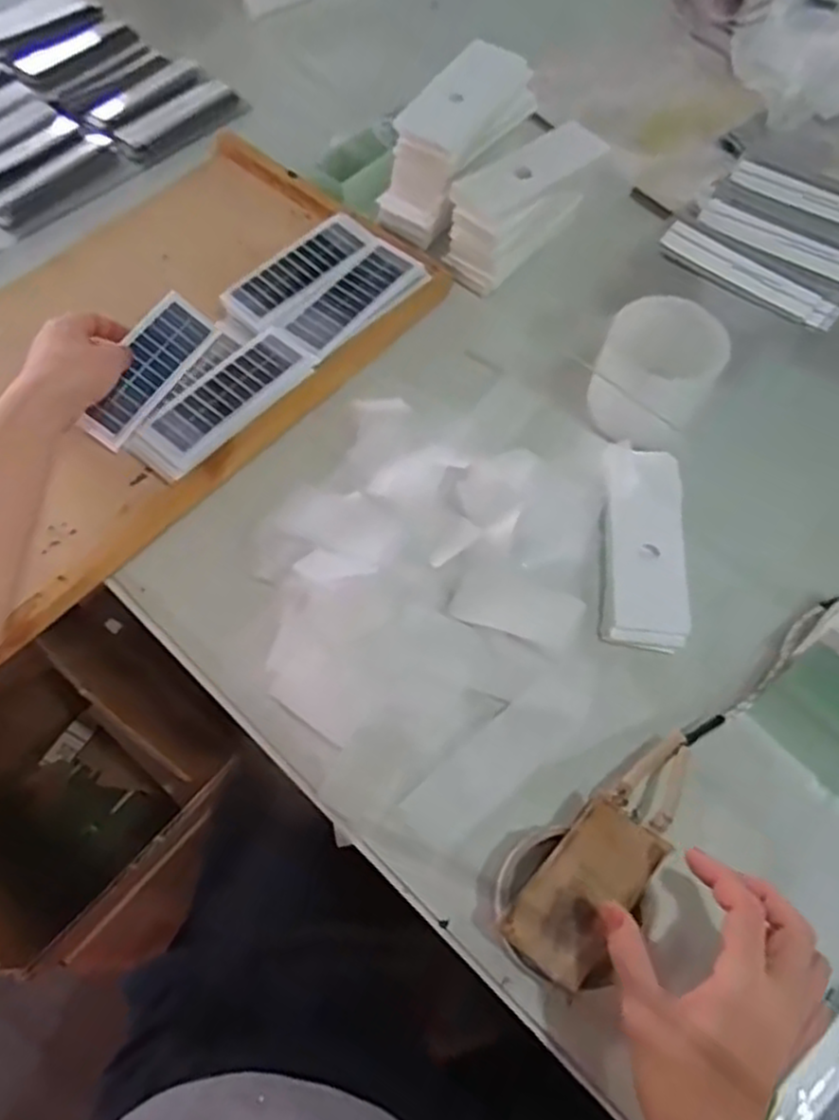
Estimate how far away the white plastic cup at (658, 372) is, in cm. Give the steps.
Opposite edges: (688, 299), (617, 443)
Physical span parallel to the image plane ≈ 12.5 cm
Apparent span = √((688 - 617)² + (443 - 299)²) = 161 px
Focal length ≈ 750 px
Distance = focal length · physical span / apparent span = 750 · 12.5 / 161 = 58.2 cm
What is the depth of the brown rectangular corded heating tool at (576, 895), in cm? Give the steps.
Opposite edges: (629, 814), (532, 969)
Physical span parallel to the image plane ≈ 10.6 cm
Apparent span = √((629 - 532)² + (969 - 814)²) = 183 px
Distance = focal length · physical span / apparent span = 750 · 10.6 / 183 = 43.4 cm
